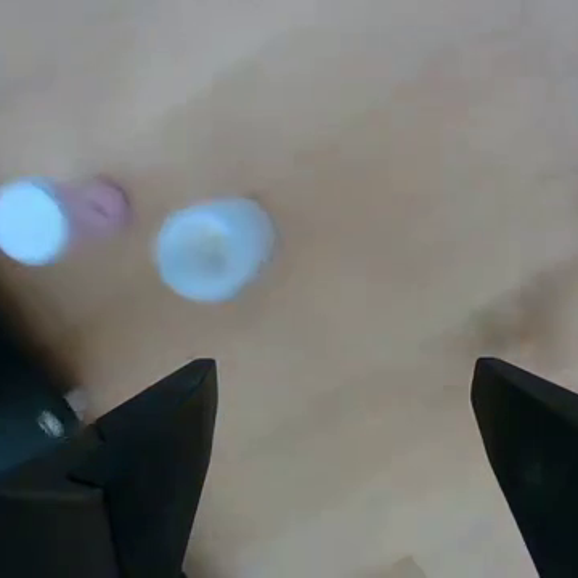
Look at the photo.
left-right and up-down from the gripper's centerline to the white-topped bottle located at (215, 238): left 3.7 cm and up 1.3 cm
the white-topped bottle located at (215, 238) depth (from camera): 17.5 cm
